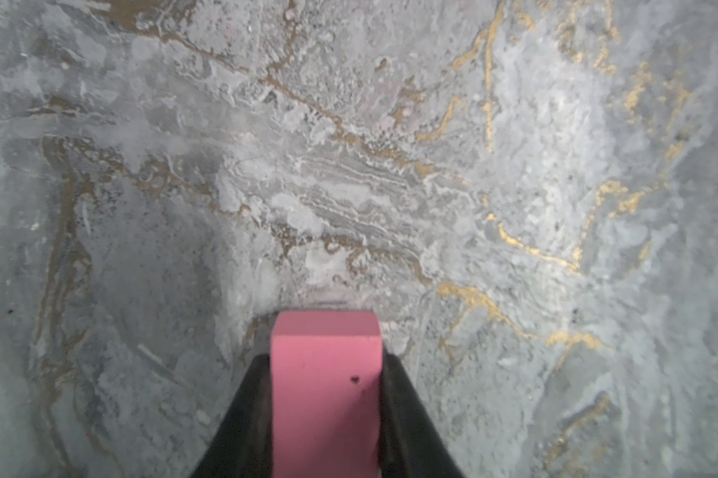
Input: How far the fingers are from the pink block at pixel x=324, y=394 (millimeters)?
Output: 15
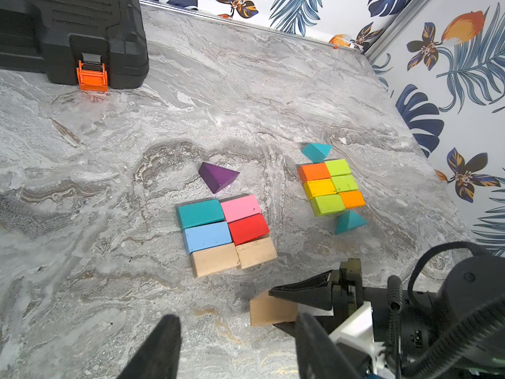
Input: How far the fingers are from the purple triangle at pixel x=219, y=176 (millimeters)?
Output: 296
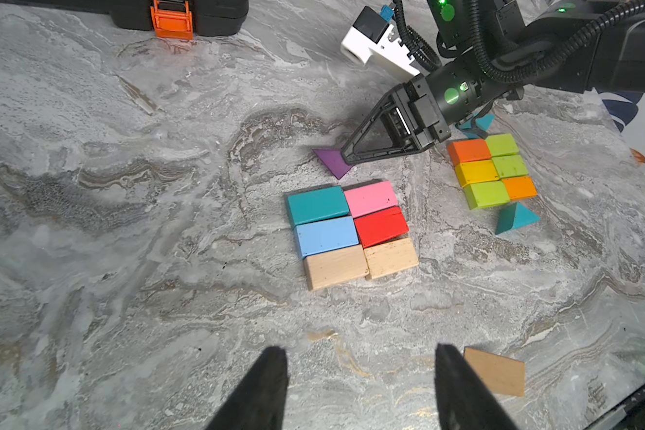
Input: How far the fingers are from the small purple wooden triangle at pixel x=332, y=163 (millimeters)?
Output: 283
